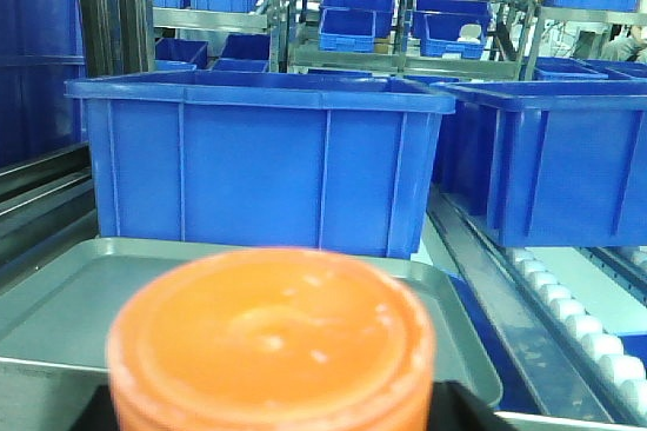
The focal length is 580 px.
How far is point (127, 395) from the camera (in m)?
0.08
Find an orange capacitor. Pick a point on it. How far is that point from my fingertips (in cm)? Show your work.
Where the fingertips would meet: at (271, 408), depth ≈ 12.0 cm
Orange capacitor: at (271, 377), depth ≈ 7.6 cm
Ahead = object depth − fingertip depth = 7.6 − 12.0 = -4.4 cm
Right of the fingertips ≈ 0.0 cm
Down from the fingertips ≈ -1.5 cm
Distance = √(ahead² + right² + down²) = √((-4.4)² + 0.0² + (-1.5)²) = 4.6 cm
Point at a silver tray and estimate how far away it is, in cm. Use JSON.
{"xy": [35, 306], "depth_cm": 46.8}
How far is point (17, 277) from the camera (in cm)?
58.3
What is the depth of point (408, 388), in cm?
7.6
